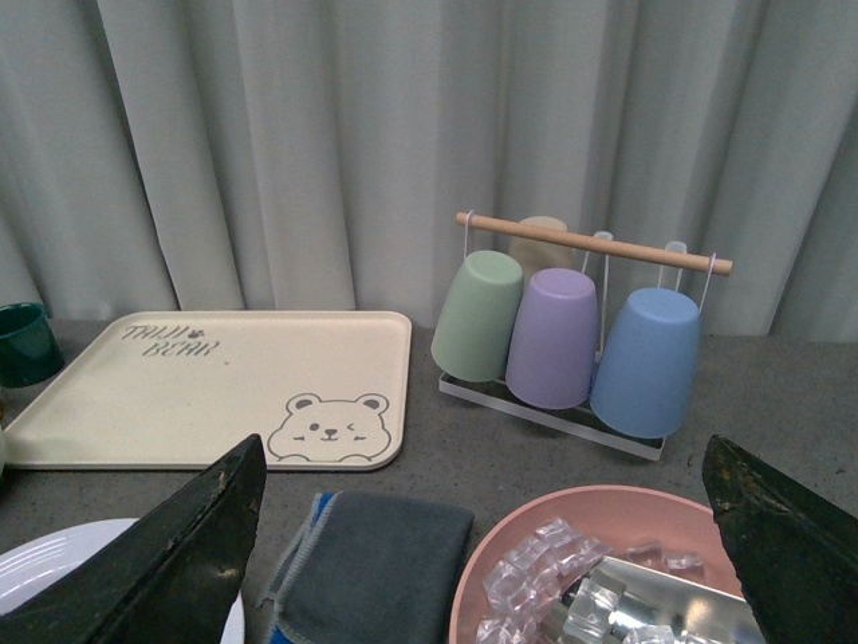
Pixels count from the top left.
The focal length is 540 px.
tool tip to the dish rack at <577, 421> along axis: 32 centimetres
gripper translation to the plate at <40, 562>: left by 29 centimetres, down by 27 centimetres, forward by 17 centimetres
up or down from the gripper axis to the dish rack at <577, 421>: down
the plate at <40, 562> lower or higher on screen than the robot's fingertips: lower
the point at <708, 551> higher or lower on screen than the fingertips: lower
